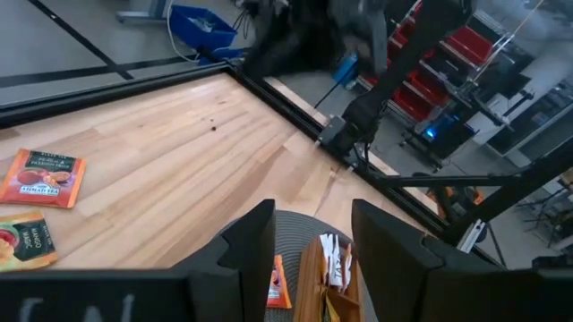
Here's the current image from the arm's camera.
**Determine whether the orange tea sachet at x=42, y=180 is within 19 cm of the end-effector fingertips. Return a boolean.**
false

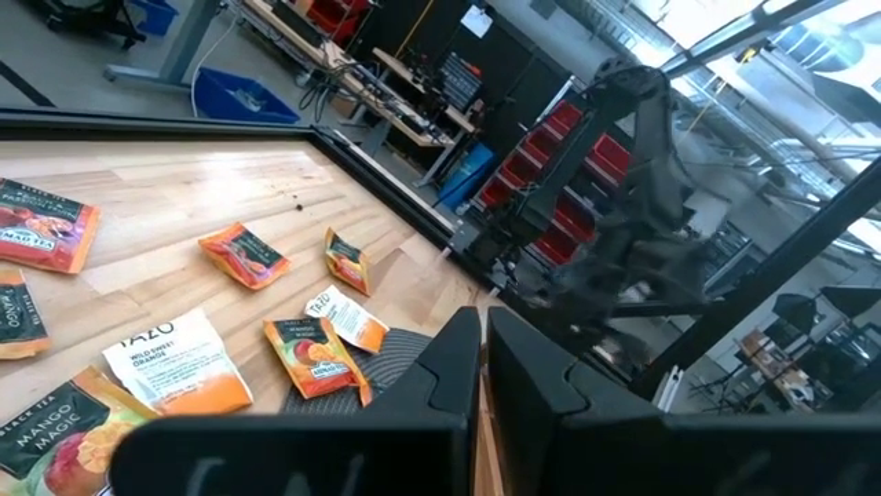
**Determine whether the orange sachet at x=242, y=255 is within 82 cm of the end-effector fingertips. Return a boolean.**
true

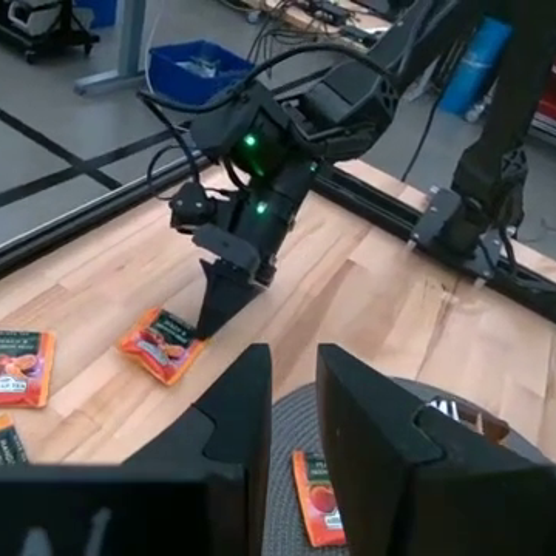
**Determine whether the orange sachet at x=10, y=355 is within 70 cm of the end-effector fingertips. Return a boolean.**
true

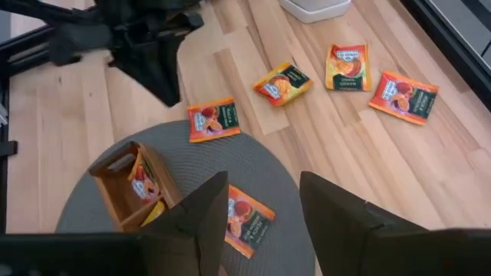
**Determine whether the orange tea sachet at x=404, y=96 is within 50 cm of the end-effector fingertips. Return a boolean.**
true

